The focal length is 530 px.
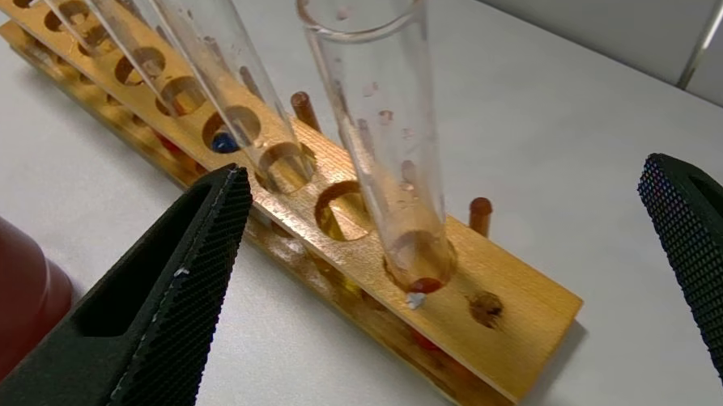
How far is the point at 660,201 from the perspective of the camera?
112 millimetres

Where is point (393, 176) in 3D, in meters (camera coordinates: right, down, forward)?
(0.006, -0.005, 0.105)

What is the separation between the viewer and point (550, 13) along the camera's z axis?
31.5 cm

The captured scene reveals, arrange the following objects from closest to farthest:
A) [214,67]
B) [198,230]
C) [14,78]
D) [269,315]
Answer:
1. [198,230]
2. [214,67]
3. [269,315]
4. [14,78]

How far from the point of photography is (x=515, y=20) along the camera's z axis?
0.336 m

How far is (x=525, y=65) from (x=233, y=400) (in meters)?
0.243

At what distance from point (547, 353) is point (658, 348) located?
11.0 centimetres

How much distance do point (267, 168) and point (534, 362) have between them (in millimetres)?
103

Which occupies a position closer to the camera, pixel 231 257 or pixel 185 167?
pixel 231 257

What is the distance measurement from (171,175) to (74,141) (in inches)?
3.35

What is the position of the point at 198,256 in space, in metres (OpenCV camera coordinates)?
(-0.029, 0.010, 0.098)

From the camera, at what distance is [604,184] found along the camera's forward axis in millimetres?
262

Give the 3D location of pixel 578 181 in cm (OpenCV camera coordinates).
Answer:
(11.3, -1.1, 26.5)

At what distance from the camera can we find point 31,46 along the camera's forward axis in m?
0.367

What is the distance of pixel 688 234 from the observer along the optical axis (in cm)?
10.0

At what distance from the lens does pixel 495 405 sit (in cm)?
20.3

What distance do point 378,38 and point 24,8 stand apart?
0.851 feet

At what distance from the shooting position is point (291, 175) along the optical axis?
0.181 metres

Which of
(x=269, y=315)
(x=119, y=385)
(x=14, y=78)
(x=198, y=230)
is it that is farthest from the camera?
(x=14, y=78)

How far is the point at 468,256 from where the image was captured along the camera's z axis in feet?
0.520

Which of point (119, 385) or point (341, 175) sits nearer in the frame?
point (119, 385)

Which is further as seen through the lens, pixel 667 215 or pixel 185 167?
pixel 185 167

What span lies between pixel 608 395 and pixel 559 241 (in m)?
0.072
